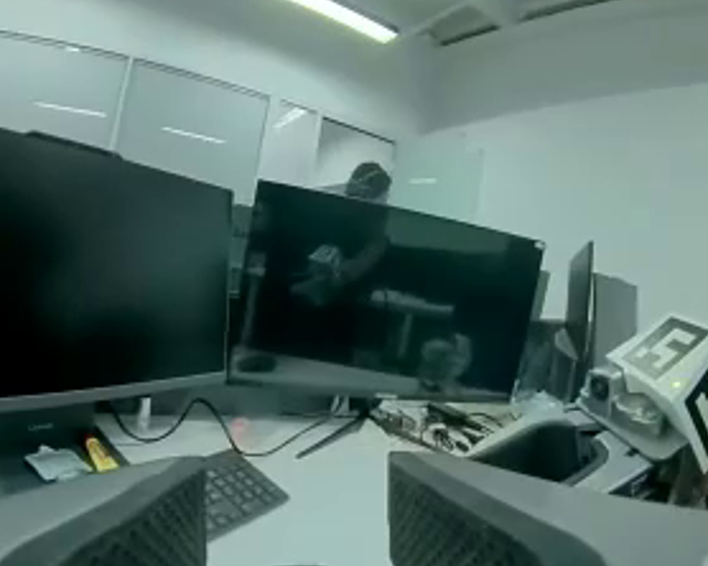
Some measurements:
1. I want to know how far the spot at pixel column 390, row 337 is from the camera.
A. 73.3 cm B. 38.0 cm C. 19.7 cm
A
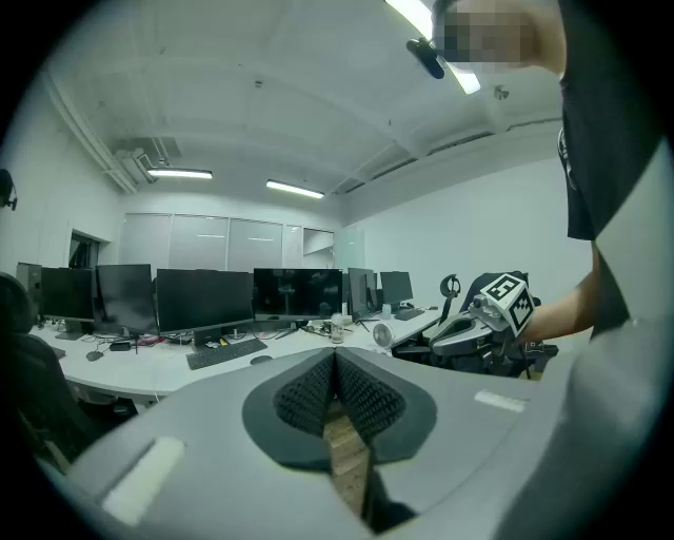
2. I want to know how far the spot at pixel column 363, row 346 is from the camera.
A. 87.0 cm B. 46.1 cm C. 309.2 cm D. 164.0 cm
A
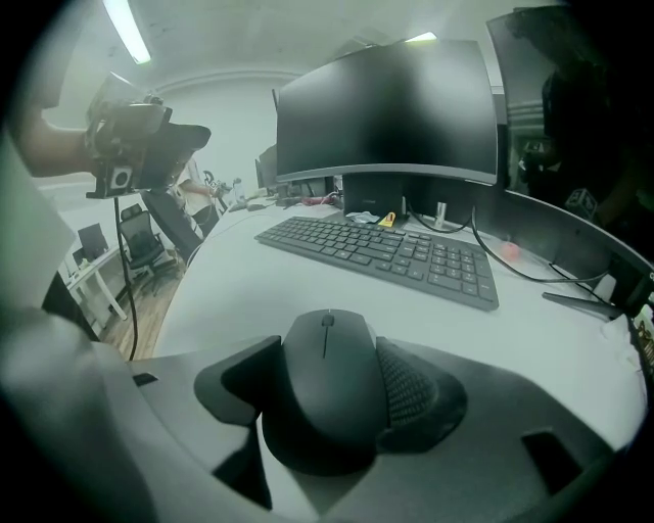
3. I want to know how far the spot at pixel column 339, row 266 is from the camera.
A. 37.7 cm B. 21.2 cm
B
